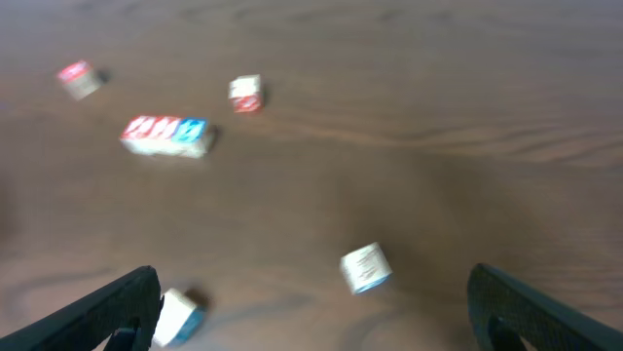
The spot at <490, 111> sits 396 mm from the camera.
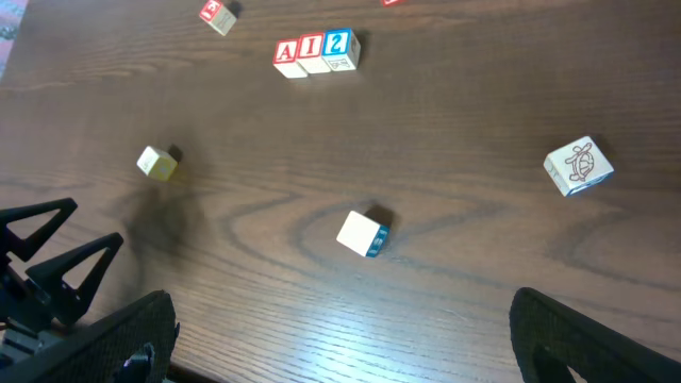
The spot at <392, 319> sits 300 mm from the camera.
